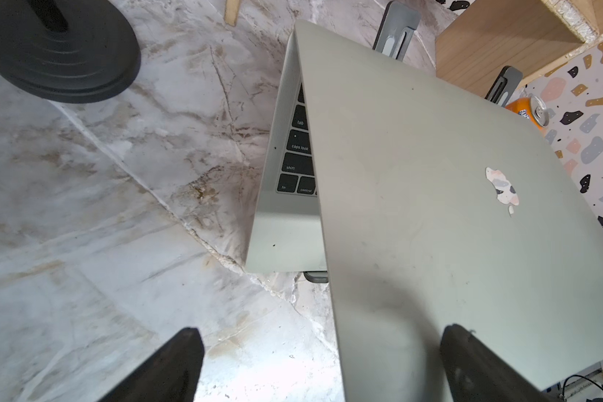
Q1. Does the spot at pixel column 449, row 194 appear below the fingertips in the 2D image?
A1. No

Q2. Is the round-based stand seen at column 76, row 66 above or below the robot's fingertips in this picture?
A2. Above

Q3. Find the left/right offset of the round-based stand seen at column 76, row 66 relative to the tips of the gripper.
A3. 0.218 m left

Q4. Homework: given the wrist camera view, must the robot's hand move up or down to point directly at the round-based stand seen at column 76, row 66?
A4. Up

